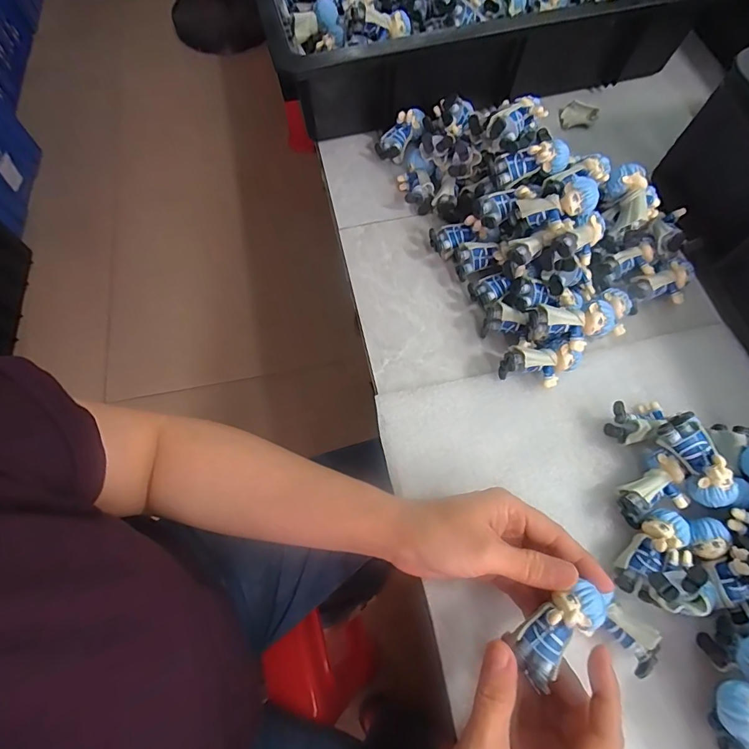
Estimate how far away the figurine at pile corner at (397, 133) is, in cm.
42.9
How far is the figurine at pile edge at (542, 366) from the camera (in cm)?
34.0
